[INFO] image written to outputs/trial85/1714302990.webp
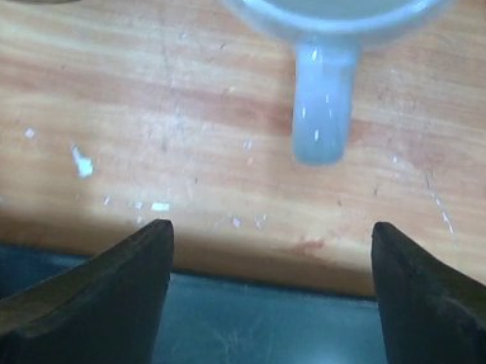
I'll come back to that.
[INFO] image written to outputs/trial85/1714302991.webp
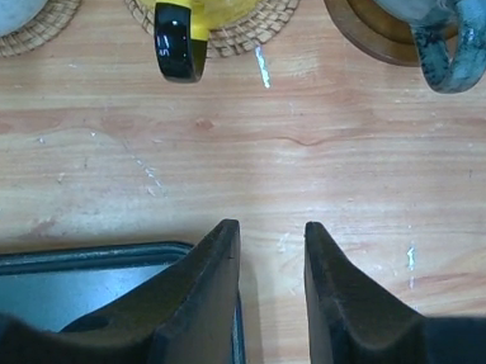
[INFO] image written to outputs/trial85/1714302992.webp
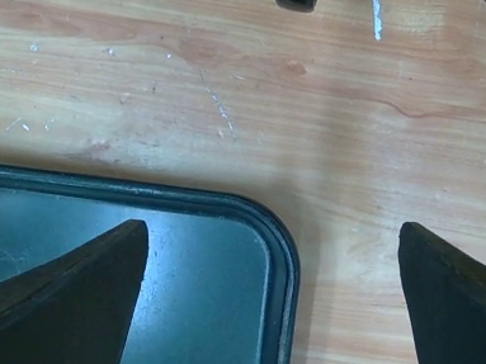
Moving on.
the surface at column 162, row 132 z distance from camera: 25.3 centimeters
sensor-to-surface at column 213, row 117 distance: 24.9 centimeters
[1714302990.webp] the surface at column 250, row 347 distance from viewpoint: 27.0 centimeters
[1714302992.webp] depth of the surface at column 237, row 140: 24.8 centimeters
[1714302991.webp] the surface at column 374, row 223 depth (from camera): 28.4 centimeters
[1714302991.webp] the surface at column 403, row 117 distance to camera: 28.1 centimeters
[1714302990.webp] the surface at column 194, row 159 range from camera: 23.7 centimeters
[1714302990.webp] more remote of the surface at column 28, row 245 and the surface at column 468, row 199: The surface at column 28, row 245
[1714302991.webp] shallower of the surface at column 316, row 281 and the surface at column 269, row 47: The surface at column 316, row 281
